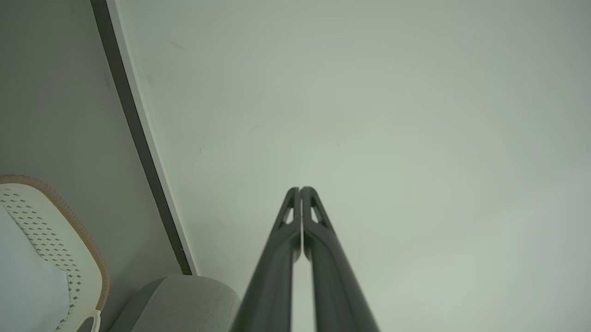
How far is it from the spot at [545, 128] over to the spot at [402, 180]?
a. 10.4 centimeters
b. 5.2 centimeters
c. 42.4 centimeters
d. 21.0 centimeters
c.
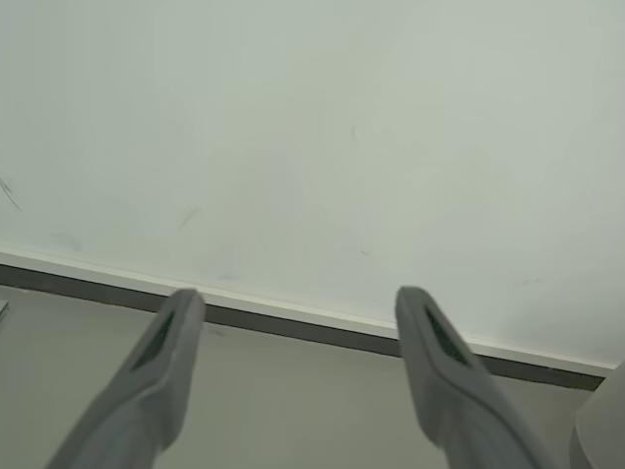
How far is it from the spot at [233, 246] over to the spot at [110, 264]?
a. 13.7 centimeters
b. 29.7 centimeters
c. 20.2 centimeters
c.
